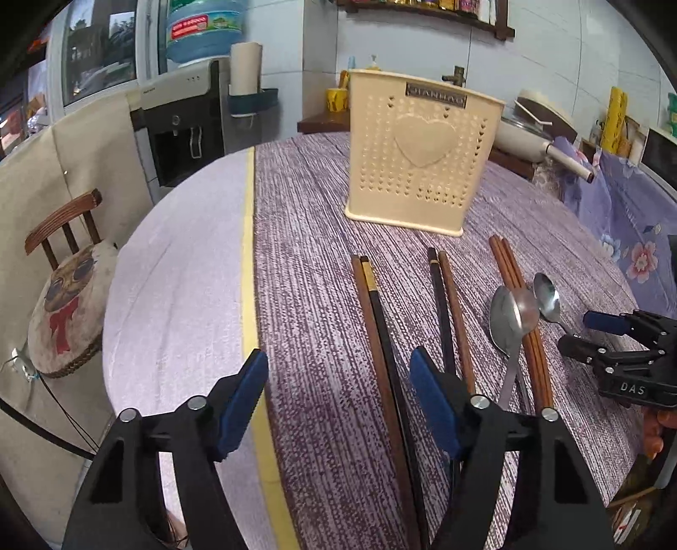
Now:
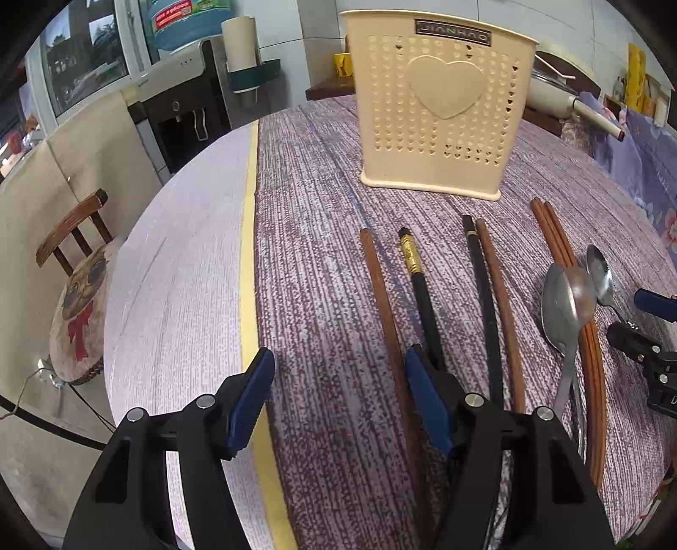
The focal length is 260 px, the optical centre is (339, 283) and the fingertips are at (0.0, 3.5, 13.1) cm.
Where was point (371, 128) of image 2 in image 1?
[358, 171]
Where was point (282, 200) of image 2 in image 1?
[277, 224]
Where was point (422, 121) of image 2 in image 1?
[401, 168]
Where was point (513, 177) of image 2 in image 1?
[477, 217]
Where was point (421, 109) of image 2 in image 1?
[401, 158]
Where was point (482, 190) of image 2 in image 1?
[447, 228]
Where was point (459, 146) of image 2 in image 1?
[430, 190]
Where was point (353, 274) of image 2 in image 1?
[336, 288]
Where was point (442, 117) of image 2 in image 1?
[418, 166]
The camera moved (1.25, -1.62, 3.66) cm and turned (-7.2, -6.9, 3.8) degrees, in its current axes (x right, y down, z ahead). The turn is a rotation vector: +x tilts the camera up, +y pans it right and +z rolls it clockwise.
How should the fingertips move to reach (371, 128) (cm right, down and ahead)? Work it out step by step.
Match in image 1: (358, 171)
Lens distortion: too large to triangulate
Depth ≈ 17.4 cm
Right of the camera ≈ 2.5 cm
Down from the camera ≈ -12.0 cm
From the fingertips = (right, down, depth) - fingertips = (2.5, -12.0, 17.4) - (0.0, 3.5, 13.1) = (2.5, -15.5, 4.3) cm
Would closing now pinch that exact spot? no
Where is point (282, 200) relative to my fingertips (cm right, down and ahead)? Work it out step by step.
Match in image 1: (277, 224)
Lens distortion: small
Without the rotation = (277, 224) rotated by (7.2, 6.9, -3.8) degrees = (303, 194)
Shift in x = 303 - 282 = 21 px
Pixels from centre = 303 - 339 = -36 px
Depth = (focal length * move right - pixels from centre * move ahead) / shift = (260 * 1.25 - (-36) * 3.66) / 21 = (325 - (-131.76)) / 21 = 456.76 / 21 = 21.8 cm
Right of the camera ≈ -5.1 cm
Down from the camera ≈ -7.4 cm
From the fingertips = (right, down, depth) - fingertips = (-5.1, -7.4, 21.8) - (0.0, 3.5, 13.1) = (-5.1, -10.9, 8.7) cm
Would closing now pinch that exact spot? no
